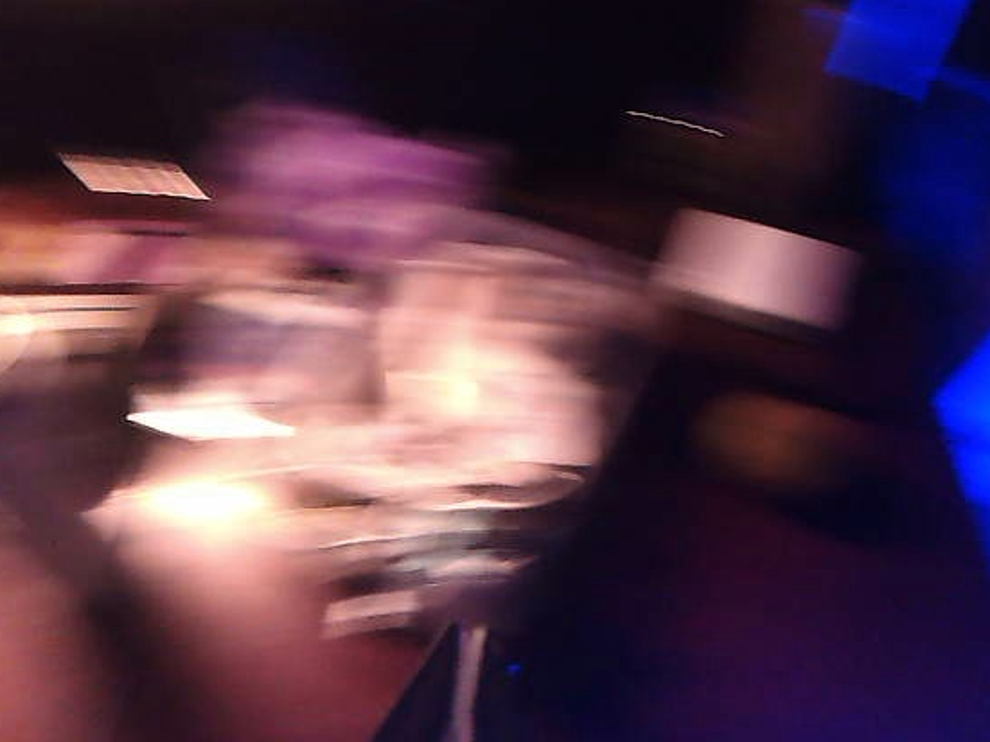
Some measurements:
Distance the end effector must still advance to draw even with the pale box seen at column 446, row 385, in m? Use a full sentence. Depth-wise, along the approach, the pale box seen at column 446, row 385 lies in front of the fingers by 0.318 m.
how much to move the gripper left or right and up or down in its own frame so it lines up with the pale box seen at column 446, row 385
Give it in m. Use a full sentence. The sideways and vertical offset from the gripper's axis to the pale box seen at column 446, row 385 is 0.052 m left and 0.179 m down.
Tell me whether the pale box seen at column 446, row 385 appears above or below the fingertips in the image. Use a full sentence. The pale box seen at column 446, row 385 appears above the fingertips in the image.
